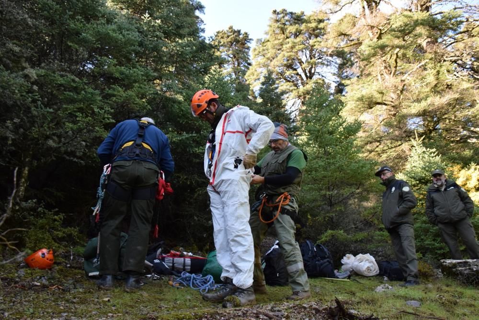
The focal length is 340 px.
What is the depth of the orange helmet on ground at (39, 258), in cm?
410.9
